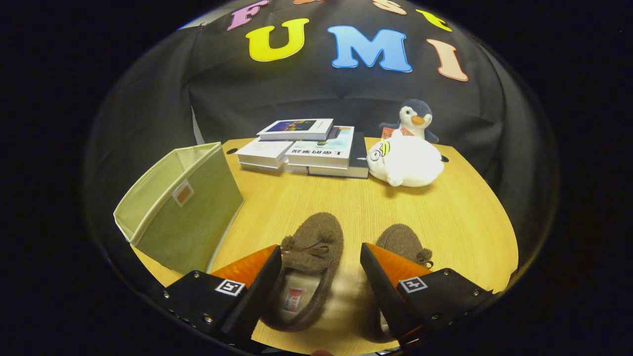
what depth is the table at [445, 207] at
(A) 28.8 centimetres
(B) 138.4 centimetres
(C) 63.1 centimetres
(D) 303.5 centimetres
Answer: A
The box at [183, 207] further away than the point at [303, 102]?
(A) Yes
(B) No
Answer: B
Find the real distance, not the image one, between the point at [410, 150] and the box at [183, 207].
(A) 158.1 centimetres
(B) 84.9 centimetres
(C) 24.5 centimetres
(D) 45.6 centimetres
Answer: D
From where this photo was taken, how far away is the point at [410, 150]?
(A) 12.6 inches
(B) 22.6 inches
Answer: A
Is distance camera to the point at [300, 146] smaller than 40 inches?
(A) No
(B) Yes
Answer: B
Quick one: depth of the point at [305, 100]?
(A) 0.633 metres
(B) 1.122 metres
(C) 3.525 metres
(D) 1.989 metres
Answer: A
